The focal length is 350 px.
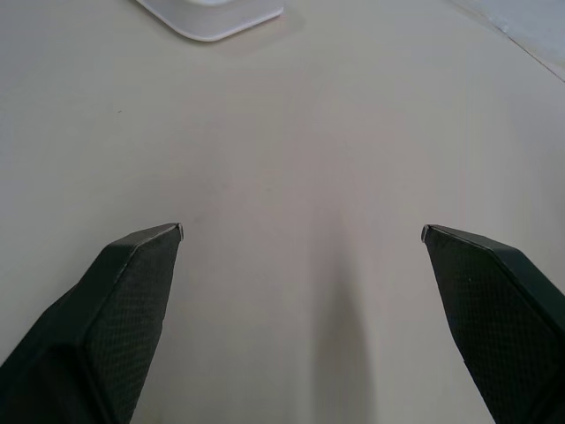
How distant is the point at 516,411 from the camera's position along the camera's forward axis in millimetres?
62

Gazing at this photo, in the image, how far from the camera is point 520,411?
0.061m

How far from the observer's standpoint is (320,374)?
0.377 feet

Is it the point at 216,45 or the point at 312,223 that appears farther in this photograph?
the point at 216,45

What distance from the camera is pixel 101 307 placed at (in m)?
0.057

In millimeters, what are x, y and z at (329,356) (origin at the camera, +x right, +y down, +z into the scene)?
(18, 50, 119)

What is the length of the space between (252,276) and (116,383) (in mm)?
71

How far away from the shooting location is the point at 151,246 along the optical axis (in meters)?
0.078

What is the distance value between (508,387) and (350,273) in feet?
0.253

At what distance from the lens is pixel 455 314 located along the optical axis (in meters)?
0.082

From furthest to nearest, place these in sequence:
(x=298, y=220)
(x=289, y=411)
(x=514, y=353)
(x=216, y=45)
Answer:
(x=216, y=45), (x=298, y=220), (x=289, y=411), (x=514, y=353)

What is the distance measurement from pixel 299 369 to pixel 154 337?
2.19 inches

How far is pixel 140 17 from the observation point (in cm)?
20.5

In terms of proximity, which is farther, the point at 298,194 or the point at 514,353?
the point at 298,194

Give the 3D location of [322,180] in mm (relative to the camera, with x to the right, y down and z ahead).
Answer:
(21, -15, 165)

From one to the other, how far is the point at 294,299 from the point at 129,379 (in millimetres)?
71

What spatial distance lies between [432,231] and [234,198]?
81 millimetres

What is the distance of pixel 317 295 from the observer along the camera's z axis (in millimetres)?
131

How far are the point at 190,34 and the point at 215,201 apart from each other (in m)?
0.113

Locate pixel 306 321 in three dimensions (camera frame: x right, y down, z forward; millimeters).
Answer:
(10, 40, 125)

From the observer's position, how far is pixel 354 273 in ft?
0.457

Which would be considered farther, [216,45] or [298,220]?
[216,45]

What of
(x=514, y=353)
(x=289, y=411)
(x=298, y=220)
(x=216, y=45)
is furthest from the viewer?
(x=216, y=45)
